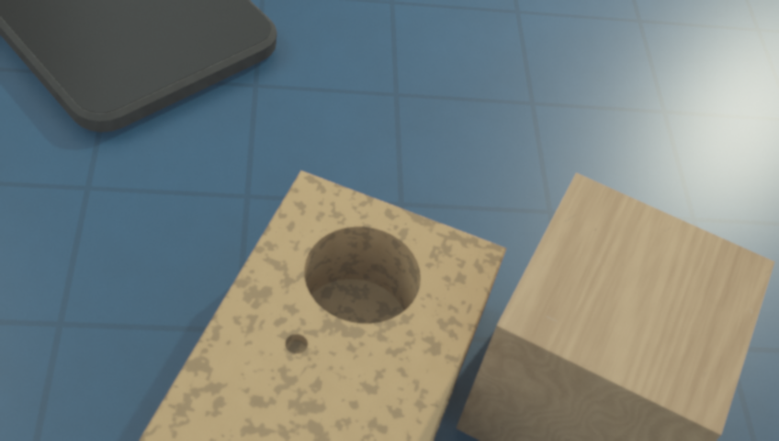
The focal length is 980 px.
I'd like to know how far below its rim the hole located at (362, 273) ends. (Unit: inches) 1 in.
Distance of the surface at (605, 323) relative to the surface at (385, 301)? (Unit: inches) 3 in.
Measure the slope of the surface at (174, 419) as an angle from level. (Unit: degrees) 0°.
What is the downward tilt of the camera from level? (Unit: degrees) 52°.
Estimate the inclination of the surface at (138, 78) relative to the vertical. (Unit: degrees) 90°.
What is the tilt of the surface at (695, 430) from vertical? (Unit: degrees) 0°.
